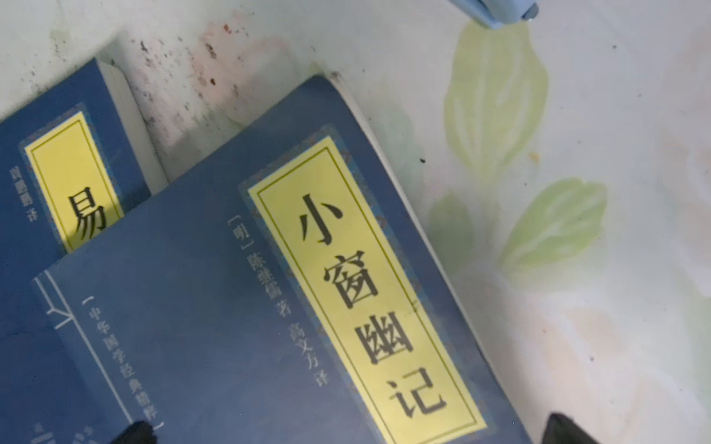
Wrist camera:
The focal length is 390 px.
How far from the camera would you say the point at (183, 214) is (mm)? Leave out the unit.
120
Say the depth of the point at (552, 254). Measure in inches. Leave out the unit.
5.1
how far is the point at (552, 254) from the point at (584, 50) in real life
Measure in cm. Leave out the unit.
6.0
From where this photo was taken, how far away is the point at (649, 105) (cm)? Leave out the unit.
12.0
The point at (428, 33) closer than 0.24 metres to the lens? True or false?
True
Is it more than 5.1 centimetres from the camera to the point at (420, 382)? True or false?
True
